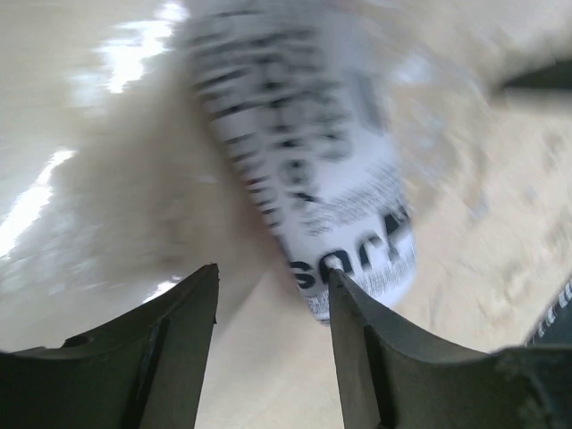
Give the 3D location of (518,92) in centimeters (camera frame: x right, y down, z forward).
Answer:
(7.5, -4.1, 11.4)

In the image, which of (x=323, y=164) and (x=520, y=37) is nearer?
(x=323, y=164)

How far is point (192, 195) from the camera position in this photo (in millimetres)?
154

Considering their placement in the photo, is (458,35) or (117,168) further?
(458,35)

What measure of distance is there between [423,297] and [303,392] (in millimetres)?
98

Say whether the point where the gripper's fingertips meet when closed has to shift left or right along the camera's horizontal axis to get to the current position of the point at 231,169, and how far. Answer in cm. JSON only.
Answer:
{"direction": "left", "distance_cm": 1.9}

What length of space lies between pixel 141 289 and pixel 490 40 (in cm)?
22.5

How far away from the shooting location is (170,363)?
8.7 cm

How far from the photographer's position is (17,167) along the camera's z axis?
127mm

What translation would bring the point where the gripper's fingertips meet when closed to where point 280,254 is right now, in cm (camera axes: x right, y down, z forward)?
(0.2, -0.5, 3.1)

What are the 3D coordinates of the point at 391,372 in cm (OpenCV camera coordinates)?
(1.7, 2.7, 6.0)

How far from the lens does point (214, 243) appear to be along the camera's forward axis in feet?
0.540

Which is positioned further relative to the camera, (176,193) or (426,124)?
(426,124)

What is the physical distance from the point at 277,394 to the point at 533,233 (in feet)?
0.705

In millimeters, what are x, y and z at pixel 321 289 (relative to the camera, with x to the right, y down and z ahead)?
(13, 31, 151)

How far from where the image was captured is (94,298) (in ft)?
0.493

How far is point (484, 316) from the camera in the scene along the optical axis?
0.261 meters

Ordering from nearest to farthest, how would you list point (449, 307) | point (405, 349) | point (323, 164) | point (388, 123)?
point (405, 349) → point (323, 164) → point (388, 123) → point (449, 307)

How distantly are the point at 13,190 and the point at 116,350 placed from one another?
0.335 ft

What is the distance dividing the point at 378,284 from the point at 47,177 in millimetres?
141

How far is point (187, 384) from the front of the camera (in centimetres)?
10.3

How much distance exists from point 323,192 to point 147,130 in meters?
0.075

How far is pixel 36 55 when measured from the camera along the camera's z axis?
12.1 centimetres

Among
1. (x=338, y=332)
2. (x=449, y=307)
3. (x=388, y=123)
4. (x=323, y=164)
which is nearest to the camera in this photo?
(x=338, y=332)

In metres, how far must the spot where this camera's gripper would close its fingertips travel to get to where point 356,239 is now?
0.038

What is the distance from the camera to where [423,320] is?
9.25 inches

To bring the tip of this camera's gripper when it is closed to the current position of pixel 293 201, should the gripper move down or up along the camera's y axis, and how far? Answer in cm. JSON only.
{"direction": "up", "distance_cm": 3.1}
